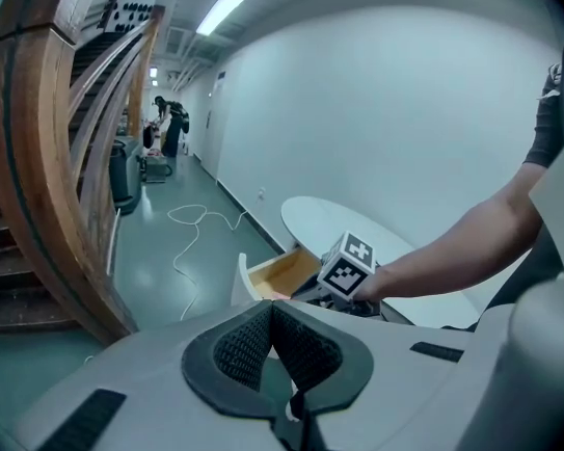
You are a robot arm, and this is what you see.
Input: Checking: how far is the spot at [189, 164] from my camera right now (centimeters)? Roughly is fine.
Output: 283 centimeters from the camera.
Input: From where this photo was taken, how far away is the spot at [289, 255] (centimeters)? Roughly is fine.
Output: Roughly 57 centimeters from the viewpoint.
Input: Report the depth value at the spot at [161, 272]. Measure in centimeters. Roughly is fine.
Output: Approximately 91 centimeters.
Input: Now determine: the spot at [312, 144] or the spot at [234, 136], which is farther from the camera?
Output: The spot at [234, 136] lies farther out.
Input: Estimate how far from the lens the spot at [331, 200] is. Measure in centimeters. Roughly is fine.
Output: Approximately 102 centimeters.
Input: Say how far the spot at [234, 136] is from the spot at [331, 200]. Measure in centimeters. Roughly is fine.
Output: Estimated: 160 centimeters.
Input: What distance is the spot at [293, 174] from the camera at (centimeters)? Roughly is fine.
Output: 123 centimeters.
